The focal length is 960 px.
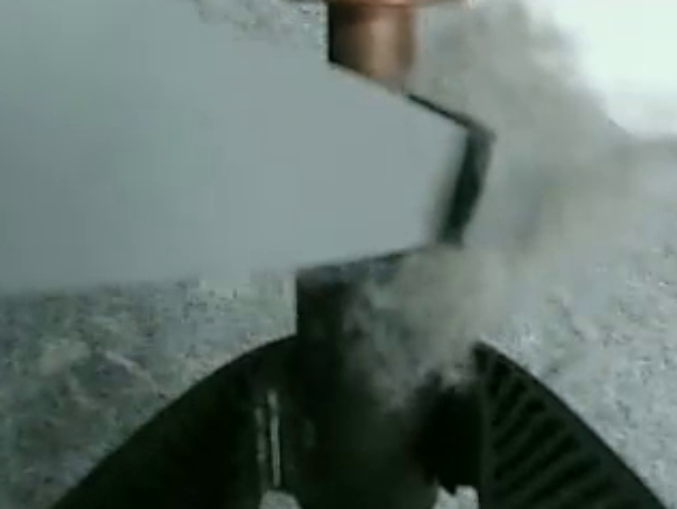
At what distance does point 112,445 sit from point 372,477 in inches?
5.25

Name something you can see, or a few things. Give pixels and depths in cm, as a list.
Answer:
- black sleeve (355, 418): 11.6 cm

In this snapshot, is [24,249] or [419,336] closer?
[24,249]

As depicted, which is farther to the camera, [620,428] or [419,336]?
[620,428]

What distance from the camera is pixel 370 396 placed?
115 millimetres

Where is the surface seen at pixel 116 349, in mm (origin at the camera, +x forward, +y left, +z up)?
(257, 57, -24)

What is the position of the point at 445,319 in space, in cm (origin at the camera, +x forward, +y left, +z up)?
(11.6, -1.3, -0.8)

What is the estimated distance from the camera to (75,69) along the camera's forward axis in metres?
0.06

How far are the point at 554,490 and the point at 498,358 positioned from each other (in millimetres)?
26

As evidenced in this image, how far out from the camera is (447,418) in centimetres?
12.0

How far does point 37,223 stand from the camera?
6.3cm

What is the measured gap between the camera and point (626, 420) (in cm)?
31.7

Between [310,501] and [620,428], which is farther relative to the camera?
[620,428]

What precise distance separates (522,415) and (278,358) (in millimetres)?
31

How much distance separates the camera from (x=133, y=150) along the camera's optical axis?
68mm

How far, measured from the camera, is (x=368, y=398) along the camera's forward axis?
11.6 centimetres

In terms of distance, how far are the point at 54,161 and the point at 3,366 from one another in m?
0.19

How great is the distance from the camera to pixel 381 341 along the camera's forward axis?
0.11m
